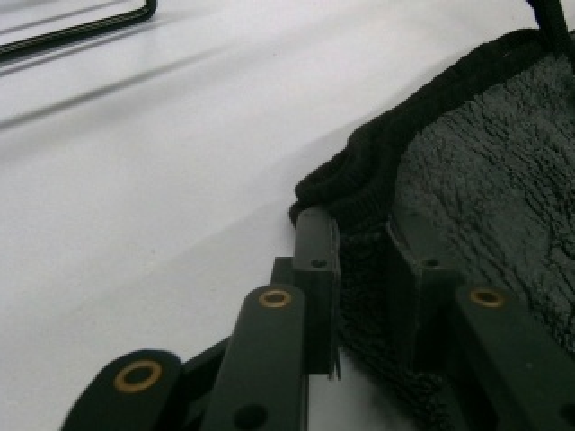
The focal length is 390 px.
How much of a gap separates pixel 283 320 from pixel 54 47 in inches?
5.50

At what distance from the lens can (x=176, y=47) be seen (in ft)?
0.501

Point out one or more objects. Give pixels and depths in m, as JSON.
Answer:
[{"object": "table", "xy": [119, 200], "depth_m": 0.121}, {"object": "rack", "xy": [47, 36], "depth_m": 0.147}]

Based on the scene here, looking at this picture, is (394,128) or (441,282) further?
(394,128)

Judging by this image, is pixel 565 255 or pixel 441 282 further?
pixel 565 255

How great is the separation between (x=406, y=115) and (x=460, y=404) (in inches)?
3.32

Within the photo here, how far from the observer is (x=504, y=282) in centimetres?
9.1

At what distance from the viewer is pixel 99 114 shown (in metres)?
0.135

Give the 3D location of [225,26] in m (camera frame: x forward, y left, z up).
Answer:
(0.162, 0.025, 0.078)

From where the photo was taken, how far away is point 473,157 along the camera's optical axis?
0.113 m

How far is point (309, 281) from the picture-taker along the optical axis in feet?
0.245

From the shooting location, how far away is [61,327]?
0.339ft

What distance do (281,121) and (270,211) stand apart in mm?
37

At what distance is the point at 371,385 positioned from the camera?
0.087 metres

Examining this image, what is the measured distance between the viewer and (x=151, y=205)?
0.121 meters

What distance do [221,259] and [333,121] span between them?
67mm

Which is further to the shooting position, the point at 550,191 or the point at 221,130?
the point at 221,130

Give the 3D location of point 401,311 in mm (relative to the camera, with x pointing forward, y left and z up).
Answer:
(78, -23, -20)
